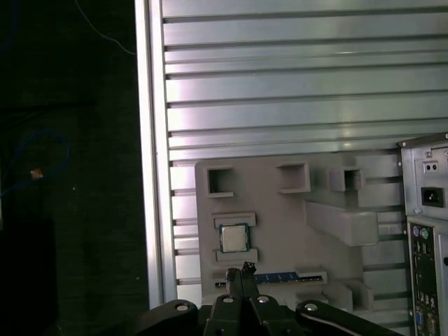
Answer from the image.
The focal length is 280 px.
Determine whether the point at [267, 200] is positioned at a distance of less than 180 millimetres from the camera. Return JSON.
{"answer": false}
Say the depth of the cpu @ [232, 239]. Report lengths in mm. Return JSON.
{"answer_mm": 356}
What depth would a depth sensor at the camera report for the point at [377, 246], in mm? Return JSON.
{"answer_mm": 381}
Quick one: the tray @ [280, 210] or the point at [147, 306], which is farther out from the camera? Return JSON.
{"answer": "point at [147, 306]"}
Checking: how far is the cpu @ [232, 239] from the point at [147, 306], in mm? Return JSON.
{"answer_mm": 1068}
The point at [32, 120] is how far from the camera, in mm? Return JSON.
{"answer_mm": 1228}
